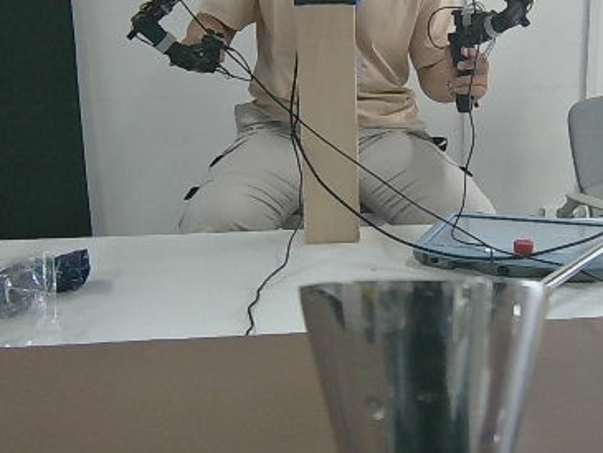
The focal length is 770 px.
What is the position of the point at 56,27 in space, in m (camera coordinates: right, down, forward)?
(-0.727, -0.596, 2.336)

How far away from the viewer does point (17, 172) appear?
2.430 metres

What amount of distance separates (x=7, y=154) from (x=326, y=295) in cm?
245.5

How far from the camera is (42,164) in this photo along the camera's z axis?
7.975 ft

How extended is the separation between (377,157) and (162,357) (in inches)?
40.84

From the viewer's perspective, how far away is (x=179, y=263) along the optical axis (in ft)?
4.058

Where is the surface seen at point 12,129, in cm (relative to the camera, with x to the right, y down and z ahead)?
(-87.2, -29.5, 239.7)

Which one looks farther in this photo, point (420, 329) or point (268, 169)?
point (268, 169)

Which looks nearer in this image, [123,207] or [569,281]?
[569,281]

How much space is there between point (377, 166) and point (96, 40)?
1225mm

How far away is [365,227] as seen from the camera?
138.0cm

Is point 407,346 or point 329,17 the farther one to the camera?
point 329,17

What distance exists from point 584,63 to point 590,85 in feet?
0.255

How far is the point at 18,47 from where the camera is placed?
7.674ft

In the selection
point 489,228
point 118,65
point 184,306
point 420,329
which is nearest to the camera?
point 420,329

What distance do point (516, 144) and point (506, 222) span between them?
4.601 feet

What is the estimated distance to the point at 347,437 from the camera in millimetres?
141

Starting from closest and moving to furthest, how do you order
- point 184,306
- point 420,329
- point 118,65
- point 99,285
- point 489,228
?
point 420,329, point 184,306, point 99,285, point 489,228, point 118,65

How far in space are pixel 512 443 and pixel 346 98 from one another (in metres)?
1.133

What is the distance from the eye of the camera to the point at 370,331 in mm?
135

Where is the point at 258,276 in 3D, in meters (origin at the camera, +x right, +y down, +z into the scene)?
(-0.063, 0.075, 1.160)

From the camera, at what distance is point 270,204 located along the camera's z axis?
59.67 inches

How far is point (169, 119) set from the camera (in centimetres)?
250.7
